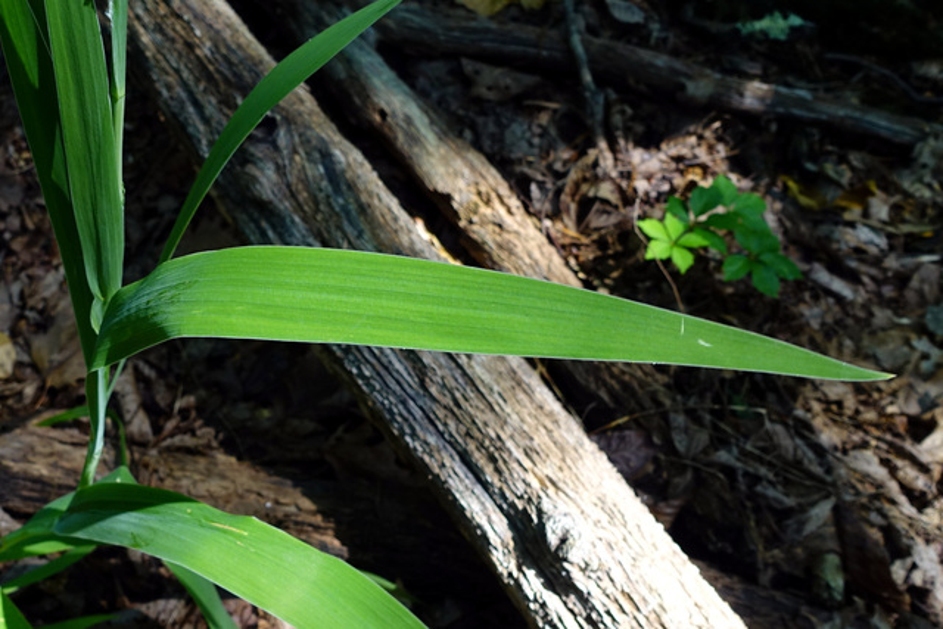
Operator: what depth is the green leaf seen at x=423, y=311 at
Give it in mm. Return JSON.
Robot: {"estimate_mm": 194}
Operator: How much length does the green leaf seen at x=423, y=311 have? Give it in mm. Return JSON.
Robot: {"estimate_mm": 185}
